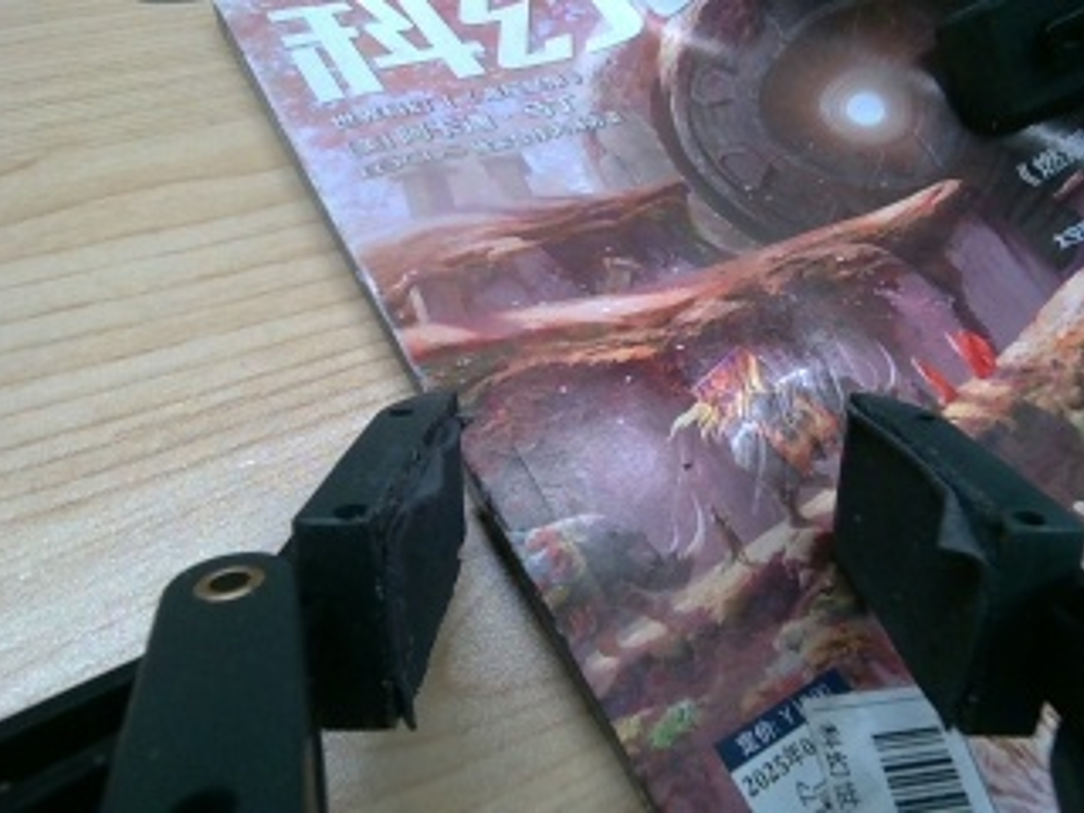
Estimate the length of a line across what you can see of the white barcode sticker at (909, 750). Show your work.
Physical size ≈ 1.7 cm
Opposite edges: (818, 750), (967, 750)
Apparent size = 967 − 818 = 149 px
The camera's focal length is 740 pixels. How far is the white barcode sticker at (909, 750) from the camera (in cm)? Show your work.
Distance from the camera = focal length × physical size / apparent size = 740 × 1.7 / 149 = 8.4 cm
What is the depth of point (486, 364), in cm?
11.0
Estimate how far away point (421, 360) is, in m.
0.113
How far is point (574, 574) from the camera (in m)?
0.093
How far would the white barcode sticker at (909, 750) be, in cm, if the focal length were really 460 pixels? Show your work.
Distance from the camera = focal length × physical size / apparent size = 460 × 1.7 / 149 = 5.2 cm
